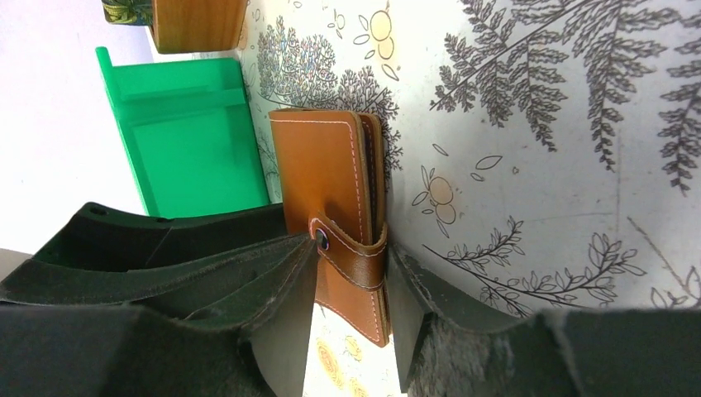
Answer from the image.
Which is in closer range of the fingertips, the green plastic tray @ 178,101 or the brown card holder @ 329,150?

brown card holder

